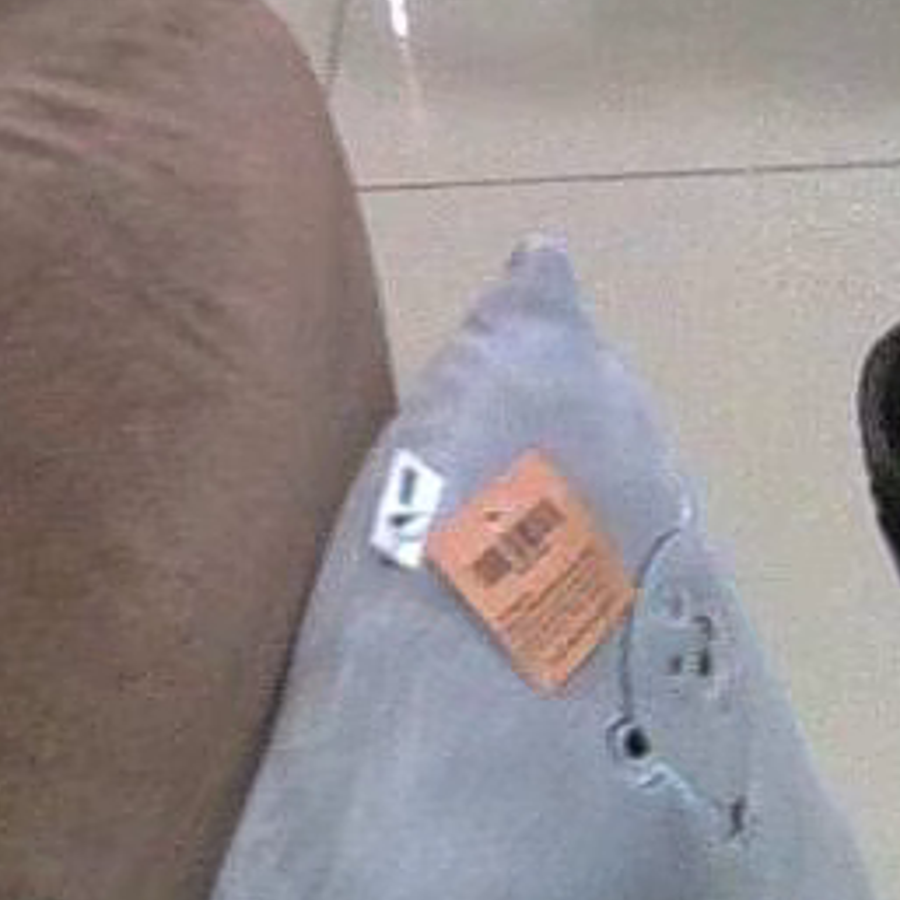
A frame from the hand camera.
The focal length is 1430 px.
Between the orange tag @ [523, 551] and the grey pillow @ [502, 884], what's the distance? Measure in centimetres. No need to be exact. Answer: around 8 cm
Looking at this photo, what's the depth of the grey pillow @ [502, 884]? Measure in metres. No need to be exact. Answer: around 0.33 m
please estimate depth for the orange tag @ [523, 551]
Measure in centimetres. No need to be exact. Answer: around 36 cm
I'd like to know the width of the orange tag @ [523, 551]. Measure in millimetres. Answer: around 47 mm
